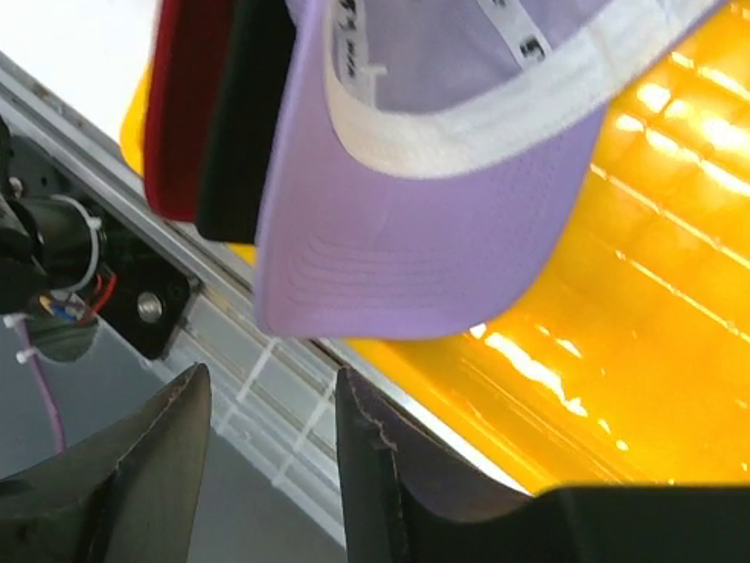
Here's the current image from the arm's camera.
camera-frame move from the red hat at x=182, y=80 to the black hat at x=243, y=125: 0.8 in to the right, 0.5 in down and 0.4 in forward
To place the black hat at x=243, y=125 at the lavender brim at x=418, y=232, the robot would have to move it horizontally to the right in the image.
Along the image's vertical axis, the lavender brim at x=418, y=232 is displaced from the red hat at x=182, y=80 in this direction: down.
